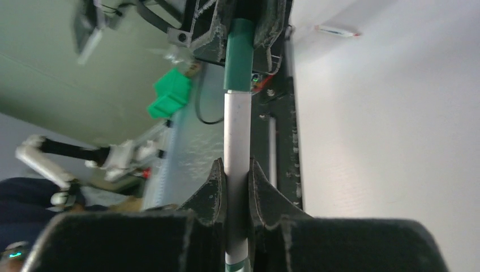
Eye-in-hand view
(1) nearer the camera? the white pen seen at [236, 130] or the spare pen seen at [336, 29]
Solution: the white pen
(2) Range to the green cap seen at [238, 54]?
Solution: 0.099 meters
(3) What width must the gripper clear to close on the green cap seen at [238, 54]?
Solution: 0.011 meters
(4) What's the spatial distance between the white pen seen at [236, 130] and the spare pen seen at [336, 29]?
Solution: 0.466 meters
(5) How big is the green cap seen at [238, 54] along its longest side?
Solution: 0.029 meters
